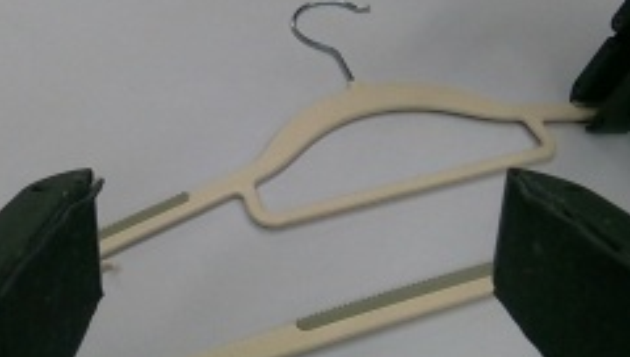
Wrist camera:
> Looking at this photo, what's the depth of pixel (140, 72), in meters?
Around 0.303 m
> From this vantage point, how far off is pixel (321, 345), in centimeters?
Around 21.8 cm
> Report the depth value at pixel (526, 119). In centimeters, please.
Around 30.0 cm
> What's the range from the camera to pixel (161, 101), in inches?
Around 11.4 in
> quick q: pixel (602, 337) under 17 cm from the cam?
Yes
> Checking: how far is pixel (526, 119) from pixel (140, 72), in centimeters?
Around 20.2 cm
